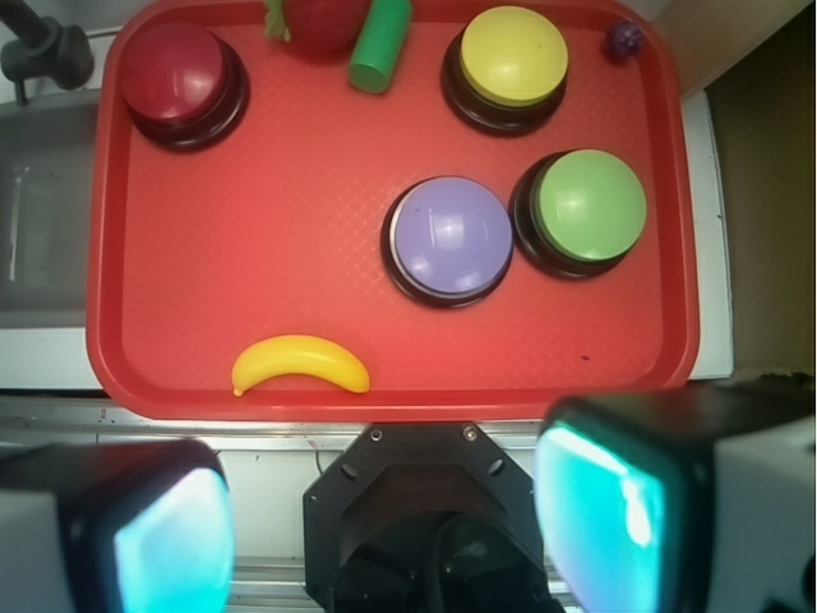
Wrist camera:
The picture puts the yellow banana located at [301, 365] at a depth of 25.8 centimetres.
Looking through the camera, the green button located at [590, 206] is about 25.3 centimetres away.
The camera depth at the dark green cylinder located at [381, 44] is 26.3 centimetres.
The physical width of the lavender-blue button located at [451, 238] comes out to 7.6 centimetres.
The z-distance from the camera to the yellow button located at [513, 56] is 25.6 centimetres.
